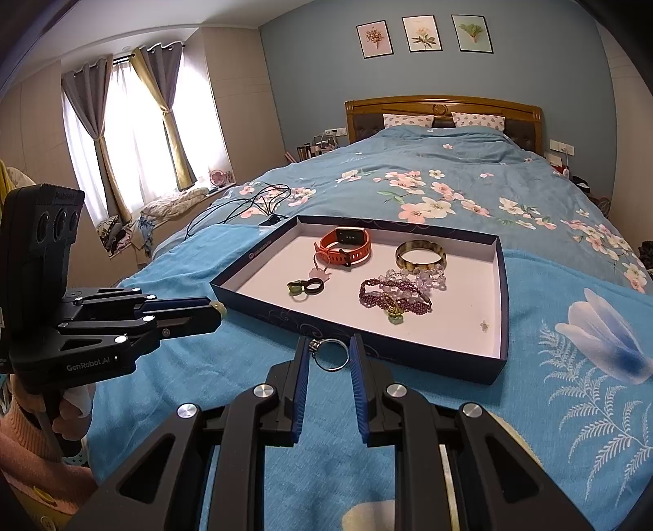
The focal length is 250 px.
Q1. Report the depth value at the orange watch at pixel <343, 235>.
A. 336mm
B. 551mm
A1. A. 336mm

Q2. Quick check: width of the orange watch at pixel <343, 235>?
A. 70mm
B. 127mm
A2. A. 70mm

